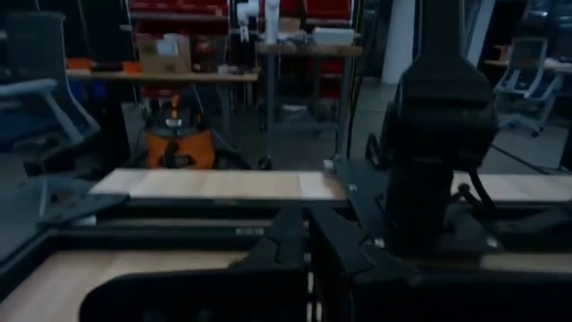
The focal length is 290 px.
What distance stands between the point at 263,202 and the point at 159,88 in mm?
2356

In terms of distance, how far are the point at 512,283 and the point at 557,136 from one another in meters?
4.37

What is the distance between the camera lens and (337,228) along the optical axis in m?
0.08

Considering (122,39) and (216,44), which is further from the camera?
(122,39)

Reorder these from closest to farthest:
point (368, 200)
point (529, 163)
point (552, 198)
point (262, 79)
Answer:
point (368, 200), point (552, 198), point (262, 79), point (529, 163)

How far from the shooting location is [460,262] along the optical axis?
263 millimetres

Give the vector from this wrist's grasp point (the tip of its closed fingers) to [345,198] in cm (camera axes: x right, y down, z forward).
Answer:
(6.3, 2.5, 26.2)

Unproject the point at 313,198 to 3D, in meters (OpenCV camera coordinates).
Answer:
(0.032, 0.044, 0.369)

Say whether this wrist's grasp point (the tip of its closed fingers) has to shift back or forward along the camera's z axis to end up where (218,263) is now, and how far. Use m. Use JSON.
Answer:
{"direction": "forward", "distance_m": 0.152}

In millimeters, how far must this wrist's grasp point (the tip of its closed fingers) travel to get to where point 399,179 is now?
198

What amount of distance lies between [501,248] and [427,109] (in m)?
0.14

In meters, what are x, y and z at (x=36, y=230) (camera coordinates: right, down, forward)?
(-0.236, 0.063, 0.269)

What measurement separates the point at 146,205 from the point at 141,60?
2.09 m

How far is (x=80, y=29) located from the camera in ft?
9.66

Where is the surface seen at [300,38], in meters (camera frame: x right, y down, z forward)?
(0.090, -0.887, 2.041)

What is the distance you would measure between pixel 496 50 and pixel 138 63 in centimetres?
458.3

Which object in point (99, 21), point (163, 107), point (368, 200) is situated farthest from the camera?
point (99, 21)

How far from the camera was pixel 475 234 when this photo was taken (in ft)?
0.90

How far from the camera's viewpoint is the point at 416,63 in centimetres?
25.0

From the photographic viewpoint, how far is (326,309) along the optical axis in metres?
0.08

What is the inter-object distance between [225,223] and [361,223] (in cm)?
13.9

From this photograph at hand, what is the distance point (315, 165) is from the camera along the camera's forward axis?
2.36 meters

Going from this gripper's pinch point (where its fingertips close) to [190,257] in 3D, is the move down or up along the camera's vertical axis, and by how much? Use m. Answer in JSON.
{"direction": "down", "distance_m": 0.069}

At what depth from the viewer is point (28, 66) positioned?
163.9cm

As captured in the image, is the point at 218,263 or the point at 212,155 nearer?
the point at 218,263

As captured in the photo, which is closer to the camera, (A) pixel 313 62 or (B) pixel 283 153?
(B) pixel 283 153

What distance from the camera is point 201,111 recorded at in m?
2.16
